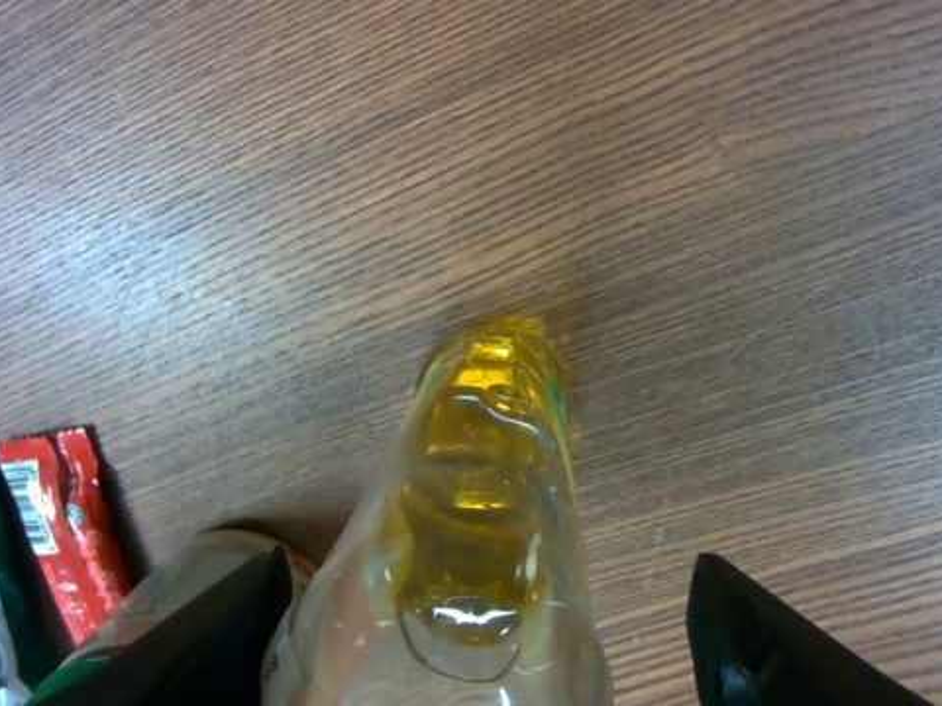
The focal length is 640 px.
[request] Which side of the barcode at (20, 471) do I put my fingers on to slide it closer to the gripper, right or left, in the camera view?
[reply] left
[request] From the camera's view, which way would the barcode at (20, 471) have to be slid to move it away from the gripper, right or left?
[reply] left
